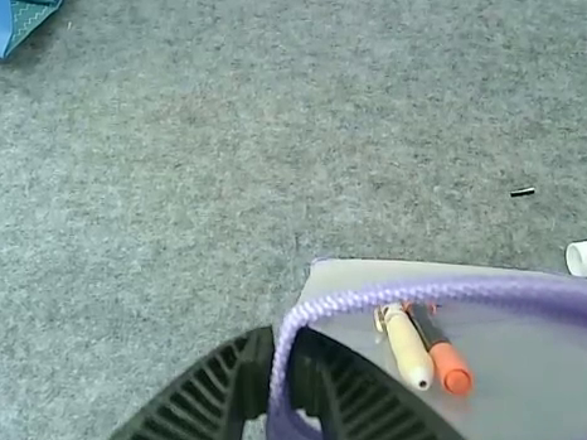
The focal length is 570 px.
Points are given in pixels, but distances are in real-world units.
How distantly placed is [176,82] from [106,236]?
0.086 meters

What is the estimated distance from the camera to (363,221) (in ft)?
0.926

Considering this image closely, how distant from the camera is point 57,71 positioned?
11.69 inches

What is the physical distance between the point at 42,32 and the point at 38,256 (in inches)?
4.64

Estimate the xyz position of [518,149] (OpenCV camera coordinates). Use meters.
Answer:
(0.115, -0.036, 0.293)

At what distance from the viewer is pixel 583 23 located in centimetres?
31.2

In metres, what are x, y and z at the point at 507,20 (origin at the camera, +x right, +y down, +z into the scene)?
(0.115, -0.107, 0.311)

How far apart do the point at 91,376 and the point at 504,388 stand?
184 millimetres

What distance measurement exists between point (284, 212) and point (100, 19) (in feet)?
0.456

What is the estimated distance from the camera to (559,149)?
294mm

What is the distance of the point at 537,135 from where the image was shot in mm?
295

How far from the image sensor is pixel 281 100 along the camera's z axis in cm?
29.6

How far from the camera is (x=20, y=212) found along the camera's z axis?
0.913 ft

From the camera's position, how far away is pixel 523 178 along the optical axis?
0.289 metres
